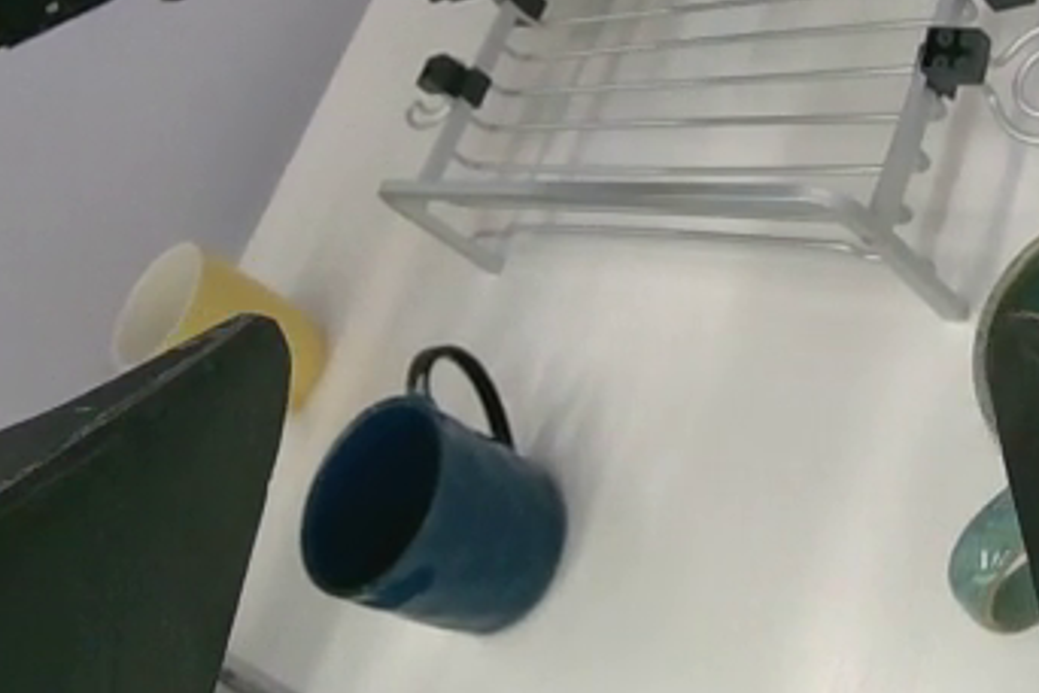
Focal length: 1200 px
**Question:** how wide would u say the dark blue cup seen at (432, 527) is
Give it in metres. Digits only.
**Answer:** 0.115

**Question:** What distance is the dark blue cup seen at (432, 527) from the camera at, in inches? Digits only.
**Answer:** 19.0

